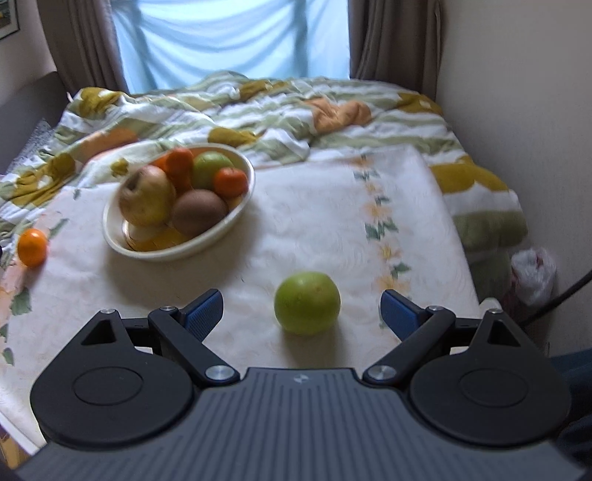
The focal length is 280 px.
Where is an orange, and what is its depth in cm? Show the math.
Location: (231, 182)
Endpoints: (213, 182), (248, 182)
Span in pixels = 248 − 213 = 35 px
Actual span ≈ 3.6 cm
Depth = focal length × actual span ÷ span in pixels = 280 × 3.6 ÷ 35 = 28.8 cm
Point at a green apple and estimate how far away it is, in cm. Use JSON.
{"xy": [307, 303], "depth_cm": 18.5}
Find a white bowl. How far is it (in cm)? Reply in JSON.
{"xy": [114, 234], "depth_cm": 26.0}
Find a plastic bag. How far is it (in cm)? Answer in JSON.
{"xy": [533, 266], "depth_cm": 50.3}
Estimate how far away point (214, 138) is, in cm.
70.1
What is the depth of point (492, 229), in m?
0.41
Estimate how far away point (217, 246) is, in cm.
27.4
